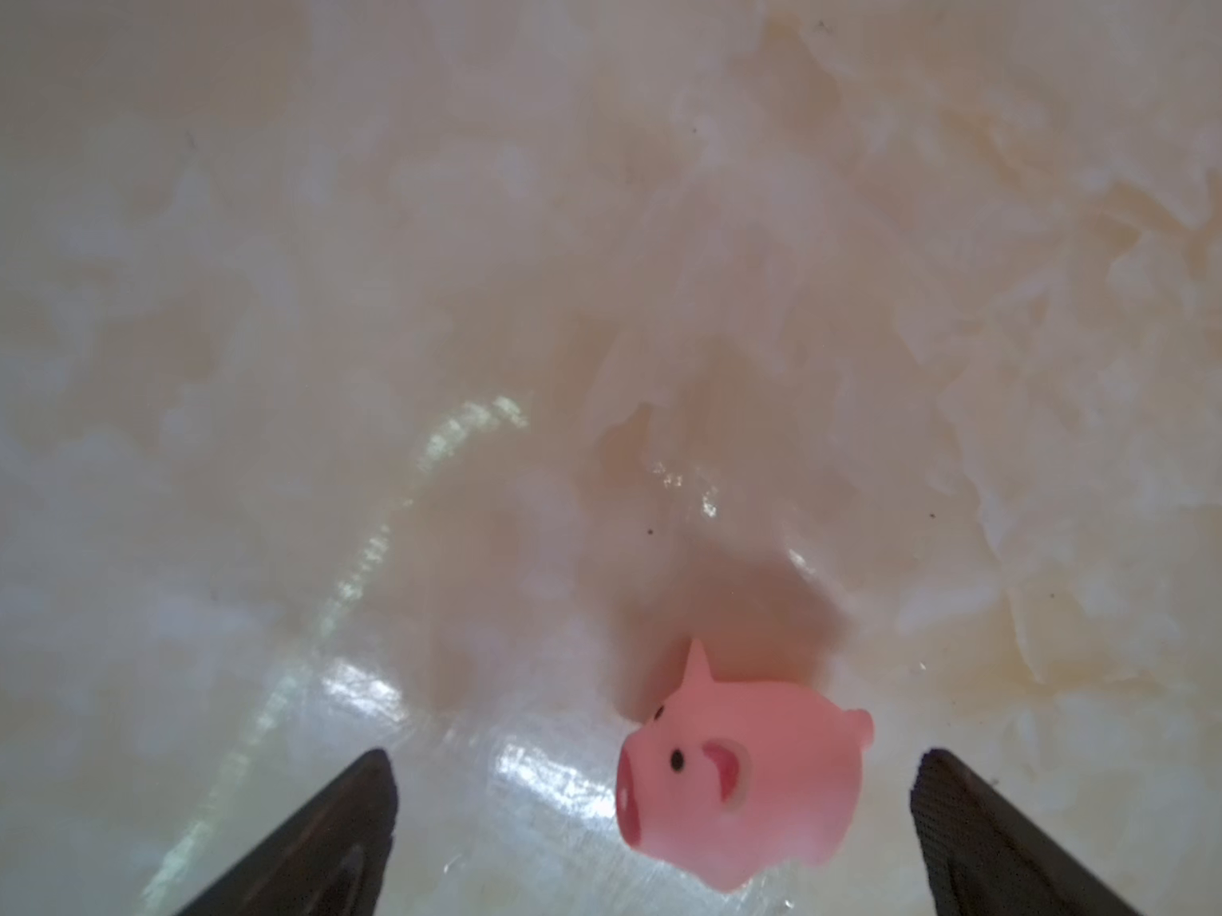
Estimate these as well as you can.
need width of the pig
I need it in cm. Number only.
4.3
